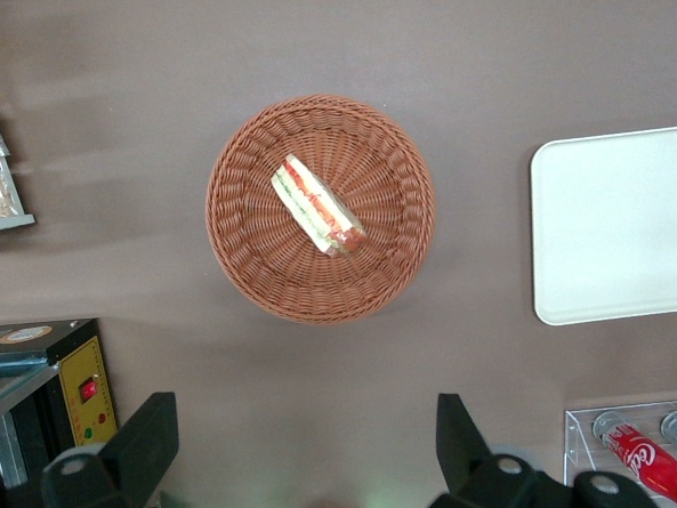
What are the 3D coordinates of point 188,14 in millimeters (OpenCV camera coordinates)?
(-193, -310, 574)

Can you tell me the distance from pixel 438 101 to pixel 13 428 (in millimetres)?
690

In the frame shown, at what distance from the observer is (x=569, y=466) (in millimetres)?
698

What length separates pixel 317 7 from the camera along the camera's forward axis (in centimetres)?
57.2

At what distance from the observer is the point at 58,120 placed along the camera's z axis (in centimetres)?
60.0

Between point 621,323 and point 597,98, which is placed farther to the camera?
point 621,323

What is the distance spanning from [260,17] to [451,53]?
0.829 feet

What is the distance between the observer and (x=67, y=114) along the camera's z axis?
0.598 metres

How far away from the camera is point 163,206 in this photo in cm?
62.2

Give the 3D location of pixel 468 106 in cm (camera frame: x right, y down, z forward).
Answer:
(17.5, -19.8, 59.4)

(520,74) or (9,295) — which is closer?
(520,74)

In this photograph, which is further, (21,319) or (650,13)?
(21,319)

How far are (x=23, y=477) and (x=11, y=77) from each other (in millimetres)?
521

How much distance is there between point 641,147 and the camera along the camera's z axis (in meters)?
0.603

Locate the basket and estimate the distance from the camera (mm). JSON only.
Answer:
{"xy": [248, 252], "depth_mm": 614}

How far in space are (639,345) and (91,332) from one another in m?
0.812

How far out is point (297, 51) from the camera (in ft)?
1.910

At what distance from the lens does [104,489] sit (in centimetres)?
9.6
